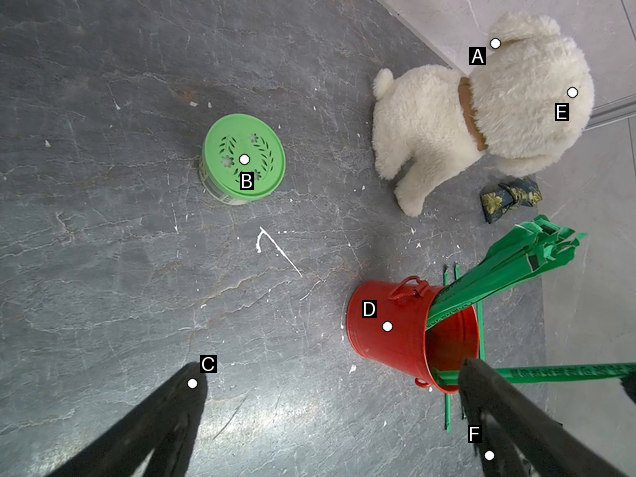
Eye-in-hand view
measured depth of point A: 0.265 metres.
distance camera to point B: 0.224 metres.
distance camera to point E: 0.230 metres.
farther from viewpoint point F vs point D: Point D.
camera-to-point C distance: 0.093 metres.
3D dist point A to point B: 0.285 metres.
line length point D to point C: 0.212 metres.
